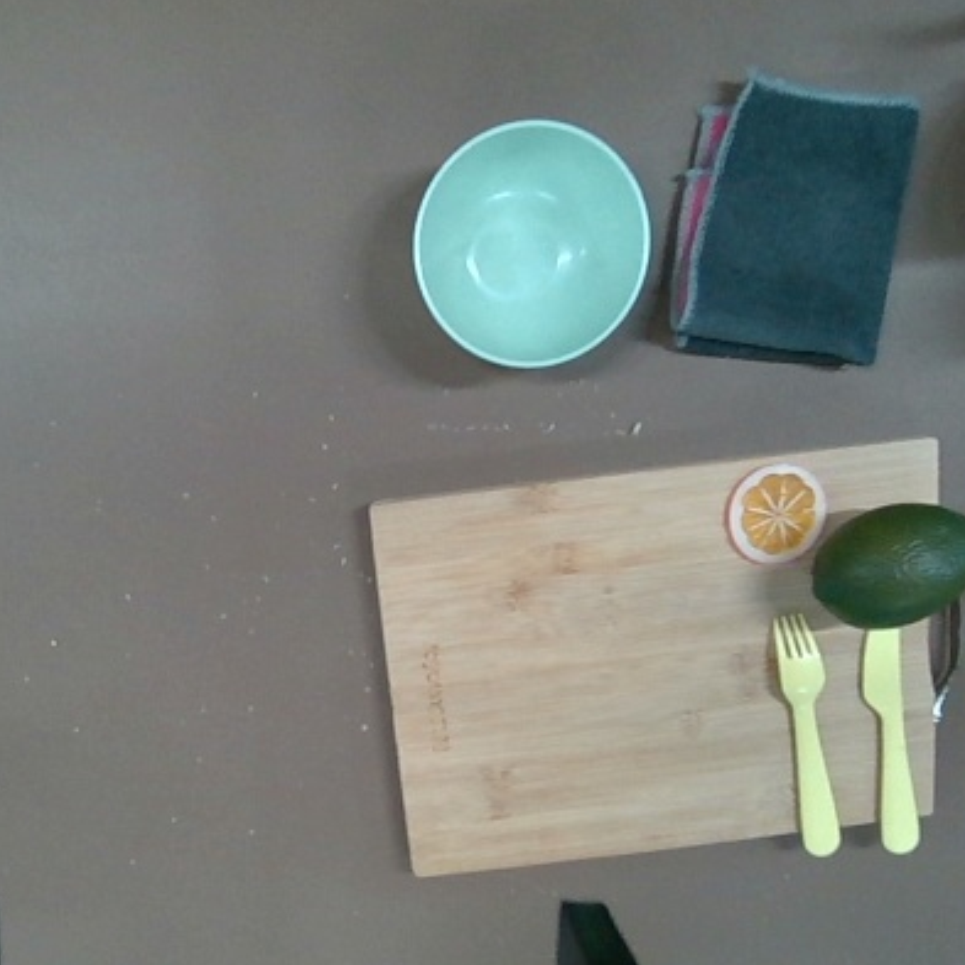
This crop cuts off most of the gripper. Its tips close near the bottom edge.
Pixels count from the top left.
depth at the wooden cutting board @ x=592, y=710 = 570 millimeters.
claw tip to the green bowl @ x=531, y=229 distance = 441 millimeters.
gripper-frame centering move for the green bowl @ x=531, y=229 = Right: 113 millimeters, then up: 206 millimeters.
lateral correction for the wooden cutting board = Right.
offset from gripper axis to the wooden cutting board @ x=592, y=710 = Right: 161 millimeters, then down: 66 millimeters.
